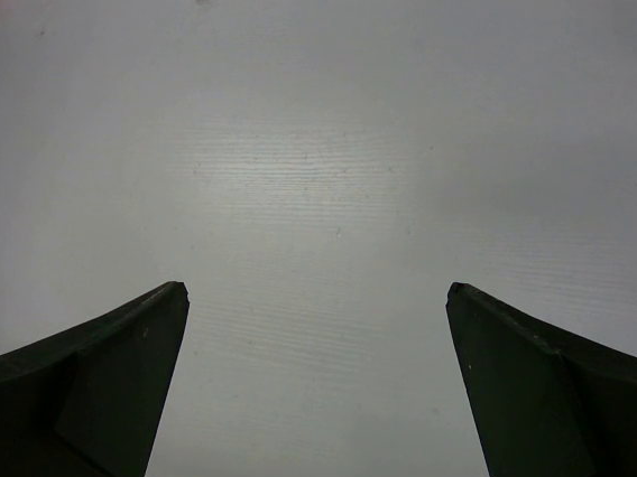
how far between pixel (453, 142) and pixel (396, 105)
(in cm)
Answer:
Close to 5.6 cm.
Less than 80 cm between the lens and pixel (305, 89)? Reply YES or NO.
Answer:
YES
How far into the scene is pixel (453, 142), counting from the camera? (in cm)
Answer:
33.9 cm or so.
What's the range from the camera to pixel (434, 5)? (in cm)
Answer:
36.2 cm or so.
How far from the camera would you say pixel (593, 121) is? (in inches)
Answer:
12.4 in.
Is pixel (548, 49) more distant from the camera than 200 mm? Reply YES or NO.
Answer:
YES
